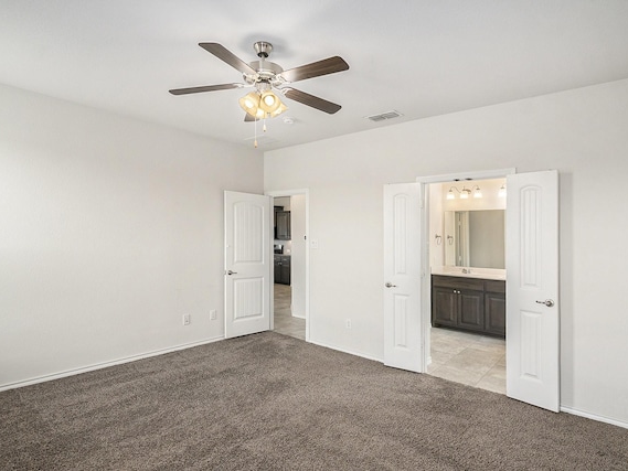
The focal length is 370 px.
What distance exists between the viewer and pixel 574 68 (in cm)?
282

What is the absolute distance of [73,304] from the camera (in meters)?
3.71

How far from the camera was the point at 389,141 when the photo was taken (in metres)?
4.36

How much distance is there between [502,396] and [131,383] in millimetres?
3471

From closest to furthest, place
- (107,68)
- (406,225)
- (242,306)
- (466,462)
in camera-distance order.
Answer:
(466,462), (107,68), (406,225), (242,306)

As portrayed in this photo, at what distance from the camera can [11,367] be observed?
3.35m

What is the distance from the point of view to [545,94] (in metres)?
3.32

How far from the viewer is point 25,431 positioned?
2670 millimetres

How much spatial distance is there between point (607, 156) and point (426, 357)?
248 centimetres

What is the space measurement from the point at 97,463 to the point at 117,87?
2924mm

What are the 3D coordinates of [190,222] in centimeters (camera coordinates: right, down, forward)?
(-158, -17, 473)

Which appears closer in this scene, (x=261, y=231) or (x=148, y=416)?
(x=148, y=416)

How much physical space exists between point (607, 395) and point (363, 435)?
202 centimetres

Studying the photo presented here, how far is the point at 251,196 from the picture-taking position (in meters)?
5.31

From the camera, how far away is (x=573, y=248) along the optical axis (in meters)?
3.19

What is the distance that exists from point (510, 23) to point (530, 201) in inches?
63.2

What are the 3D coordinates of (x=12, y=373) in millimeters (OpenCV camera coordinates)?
(-2754, 1260, 3358)

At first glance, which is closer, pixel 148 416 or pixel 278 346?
pixel 148 416

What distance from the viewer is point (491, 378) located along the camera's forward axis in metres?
3.83

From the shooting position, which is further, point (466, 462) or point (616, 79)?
point (616, 79)

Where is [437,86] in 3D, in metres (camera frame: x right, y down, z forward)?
(1.05, -1.27, 3.20)

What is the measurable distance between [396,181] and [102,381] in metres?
3.71

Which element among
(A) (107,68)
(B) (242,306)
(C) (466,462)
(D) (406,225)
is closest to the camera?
(C) (466,462)
